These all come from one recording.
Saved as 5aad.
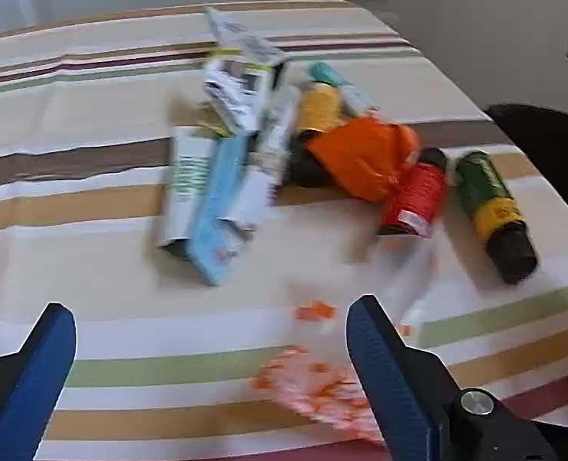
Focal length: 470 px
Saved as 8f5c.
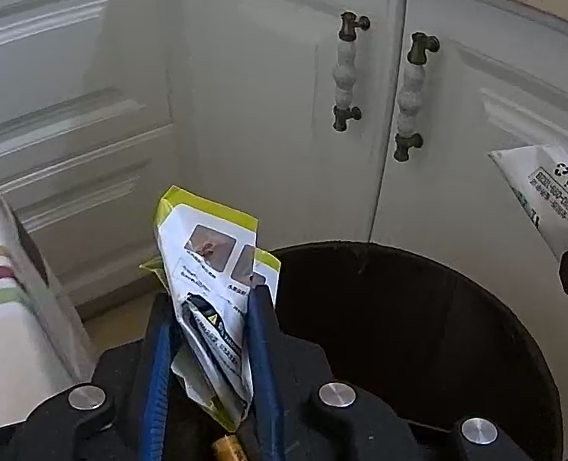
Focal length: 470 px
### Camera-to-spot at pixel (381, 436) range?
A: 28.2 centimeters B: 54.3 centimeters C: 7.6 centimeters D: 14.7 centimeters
C: 7.6 centimeters

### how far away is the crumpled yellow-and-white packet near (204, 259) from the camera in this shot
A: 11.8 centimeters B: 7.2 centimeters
A: 11.8 centimeters

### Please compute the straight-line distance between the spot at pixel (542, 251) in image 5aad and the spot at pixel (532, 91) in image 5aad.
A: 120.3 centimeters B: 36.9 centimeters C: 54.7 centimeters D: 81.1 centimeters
C: 54.7 centimeters

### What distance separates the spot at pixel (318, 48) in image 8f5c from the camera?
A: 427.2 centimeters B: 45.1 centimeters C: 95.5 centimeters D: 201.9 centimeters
B: 45.1 centimeters

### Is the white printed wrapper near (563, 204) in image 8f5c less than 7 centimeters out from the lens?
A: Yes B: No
B: No

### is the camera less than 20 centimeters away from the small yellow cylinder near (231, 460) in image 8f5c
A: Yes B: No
B: No

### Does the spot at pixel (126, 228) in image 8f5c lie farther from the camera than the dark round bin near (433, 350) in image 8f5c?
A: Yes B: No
A: Yes

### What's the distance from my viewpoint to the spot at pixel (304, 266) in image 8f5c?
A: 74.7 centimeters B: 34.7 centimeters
B: 34.7 centimeters

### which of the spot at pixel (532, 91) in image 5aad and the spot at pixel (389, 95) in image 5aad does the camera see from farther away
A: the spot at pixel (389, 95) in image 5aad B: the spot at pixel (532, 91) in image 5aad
B: the spot at pixel (532, 91) in image 5aad

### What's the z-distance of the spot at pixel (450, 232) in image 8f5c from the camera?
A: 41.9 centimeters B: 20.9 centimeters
A: 41.9 centimeters

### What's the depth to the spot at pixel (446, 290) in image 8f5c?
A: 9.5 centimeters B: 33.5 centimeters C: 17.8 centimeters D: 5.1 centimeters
B: 33.5 centimeters

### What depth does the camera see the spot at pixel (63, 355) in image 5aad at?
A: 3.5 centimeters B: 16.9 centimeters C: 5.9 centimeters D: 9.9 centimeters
D: 9.9 centimeters

